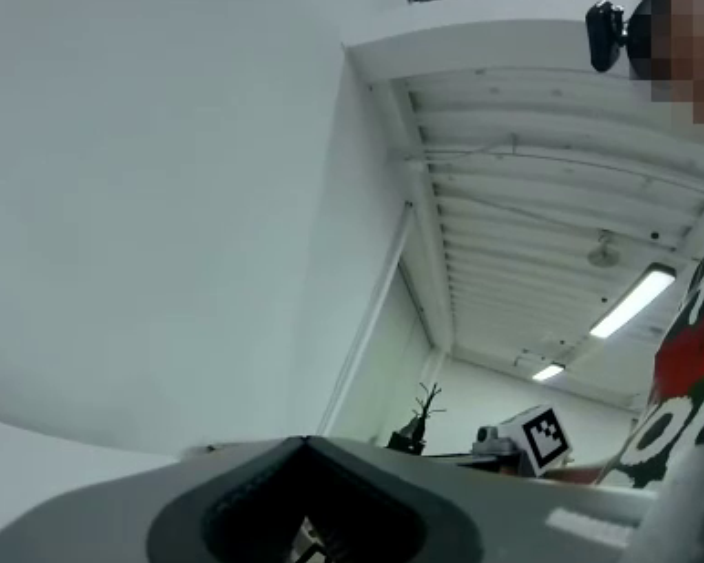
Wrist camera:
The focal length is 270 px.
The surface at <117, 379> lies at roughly 19.4 inches from the camera.
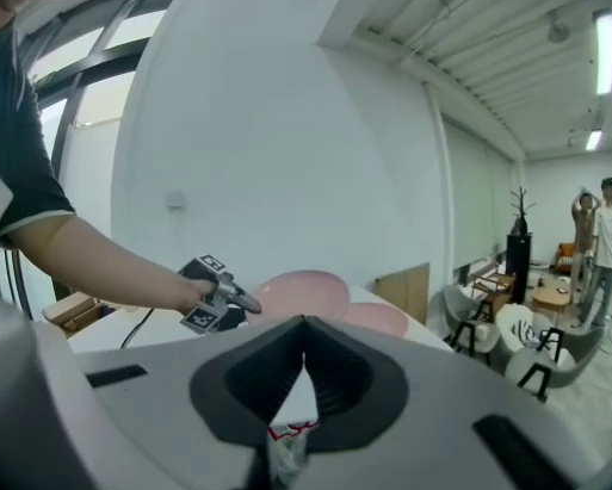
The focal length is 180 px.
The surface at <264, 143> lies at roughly 32.9 inches from the camera.
